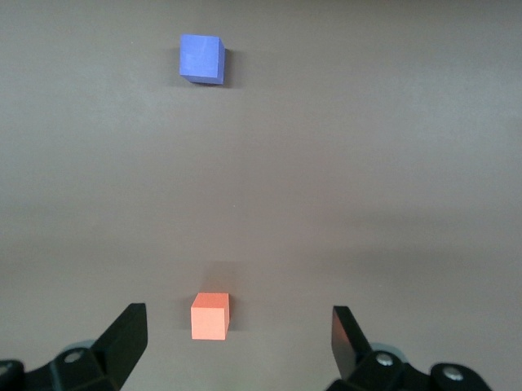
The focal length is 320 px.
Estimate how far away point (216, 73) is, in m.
0.49
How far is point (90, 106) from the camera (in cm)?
55.5
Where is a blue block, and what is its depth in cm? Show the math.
Position in the image: (201, 52)
Edge pixels: (201, 82), (203, 36)
Span in the image = √((203 − 201)² + (82 − 36)²) = 46 px
True span ≈ 6.9 cm
Distance = focal length × true span ÷ span in the image = 320 × 6.9 ÷ 46 = 48.0 cm
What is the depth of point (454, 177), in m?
0.57
